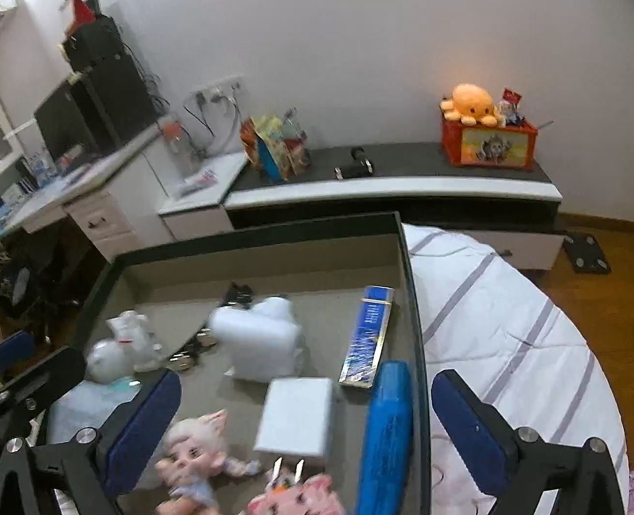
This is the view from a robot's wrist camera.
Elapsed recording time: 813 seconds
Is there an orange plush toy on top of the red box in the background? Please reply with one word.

Yes

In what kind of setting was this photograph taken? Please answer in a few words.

An indoor room with a desk

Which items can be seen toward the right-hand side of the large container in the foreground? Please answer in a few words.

A blue-and-gold box, a white box and a blue bottle-like object

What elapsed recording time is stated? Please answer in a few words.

813 seconds

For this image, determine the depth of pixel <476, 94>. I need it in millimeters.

759

